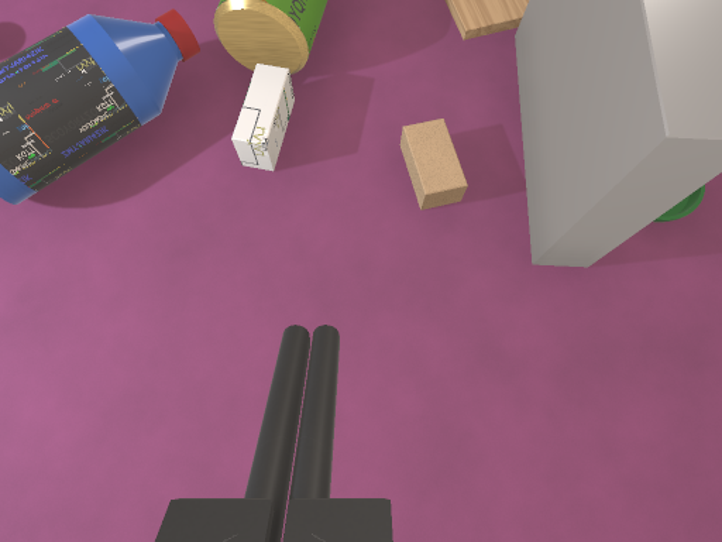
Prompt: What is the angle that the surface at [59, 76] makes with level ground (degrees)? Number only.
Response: 25

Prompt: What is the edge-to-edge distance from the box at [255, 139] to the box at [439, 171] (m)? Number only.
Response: 0.08

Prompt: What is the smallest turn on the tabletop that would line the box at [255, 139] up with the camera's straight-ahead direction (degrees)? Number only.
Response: 9

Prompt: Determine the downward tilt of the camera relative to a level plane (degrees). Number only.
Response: 71

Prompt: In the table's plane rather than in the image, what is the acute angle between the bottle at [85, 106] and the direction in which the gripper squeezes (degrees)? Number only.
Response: 40

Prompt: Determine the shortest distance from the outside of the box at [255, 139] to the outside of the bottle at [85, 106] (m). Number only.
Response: 0.04

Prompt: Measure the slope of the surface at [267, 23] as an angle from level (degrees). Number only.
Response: 89

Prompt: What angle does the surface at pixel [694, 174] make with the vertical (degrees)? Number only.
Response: 0

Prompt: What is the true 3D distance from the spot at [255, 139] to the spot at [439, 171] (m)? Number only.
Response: 0.12

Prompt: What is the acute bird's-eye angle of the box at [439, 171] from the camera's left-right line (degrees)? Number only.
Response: 76

